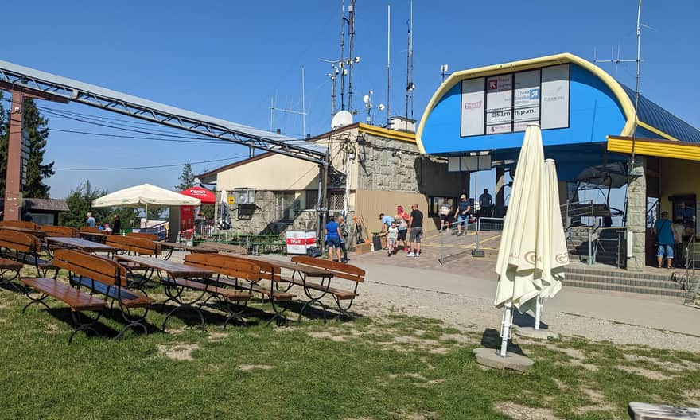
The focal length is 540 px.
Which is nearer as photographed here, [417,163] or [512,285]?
[512,285]

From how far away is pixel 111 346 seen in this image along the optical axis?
529 cm

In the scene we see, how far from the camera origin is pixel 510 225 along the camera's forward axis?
5.76m

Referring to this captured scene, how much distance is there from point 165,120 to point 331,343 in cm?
1385

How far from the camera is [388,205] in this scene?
22078 millimetres

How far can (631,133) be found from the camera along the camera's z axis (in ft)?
58.2

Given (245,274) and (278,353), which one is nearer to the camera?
(278,353)

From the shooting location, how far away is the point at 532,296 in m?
5.60

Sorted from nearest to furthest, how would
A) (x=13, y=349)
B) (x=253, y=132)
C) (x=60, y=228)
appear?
(x=13, y=349)
(x=60, y=228)
(x=253, y=132)

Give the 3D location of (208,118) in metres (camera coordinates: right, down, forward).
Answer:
(-4.97, -3.21, 19.09)

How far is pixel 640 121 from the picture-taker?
18641 mm

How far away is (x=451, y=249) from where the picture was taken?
18859 millimetres

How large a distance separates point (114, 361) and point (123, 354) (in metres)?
0.24

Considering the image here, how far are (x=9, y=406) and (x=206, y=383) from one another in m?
1.36

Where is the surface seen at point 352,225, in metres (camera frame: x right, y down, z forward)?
(0.11, 0.59, 20.73)

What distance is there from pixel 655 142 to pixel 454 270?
6246 millimetres

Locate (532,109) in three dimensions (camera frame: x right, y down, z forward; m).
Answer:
(6.72, -3.71, 19.97)

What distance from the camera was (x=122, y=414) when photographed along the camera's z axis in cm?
371

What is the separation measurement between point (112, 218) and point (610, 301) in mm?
35878

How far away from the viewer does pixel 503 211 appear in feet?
83.7

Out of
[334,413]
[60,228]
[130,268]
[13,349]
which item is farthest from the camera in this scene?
[60,228]

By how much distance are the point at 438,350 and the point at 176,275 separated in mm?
3057

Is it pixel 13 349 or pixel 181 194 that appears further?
pixel 181 194
